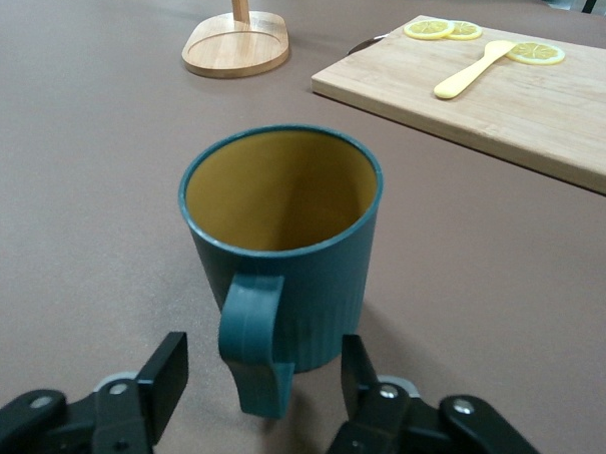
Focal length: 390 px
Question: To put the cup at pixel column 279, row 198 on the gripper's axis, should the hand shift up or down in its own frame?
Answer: up

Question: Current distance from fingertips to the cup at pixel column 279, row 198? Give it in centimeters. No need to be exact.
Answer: 9 centimeters

